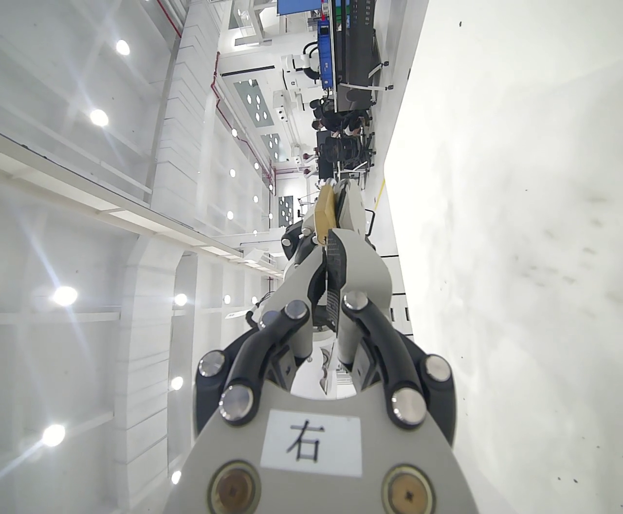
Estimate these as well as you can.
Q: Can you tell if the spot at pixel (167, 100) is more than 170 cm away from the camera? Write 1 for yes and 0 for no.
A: 1
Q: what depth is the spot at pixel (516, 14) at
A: 14.4 cm
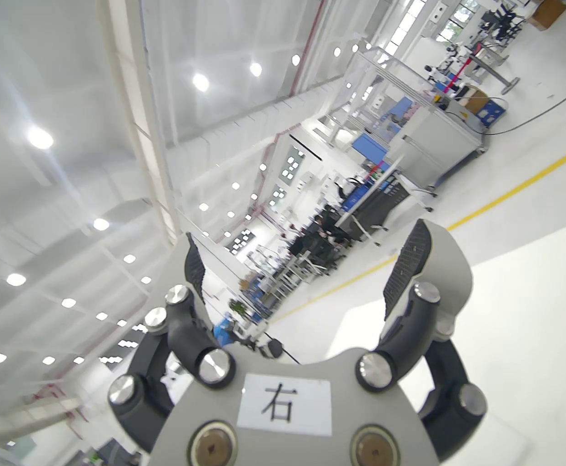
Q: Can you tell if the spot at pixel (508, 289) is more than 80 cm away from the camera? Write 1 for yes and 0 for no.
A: 0
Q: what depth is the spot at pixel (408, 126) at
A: 273.0 cm
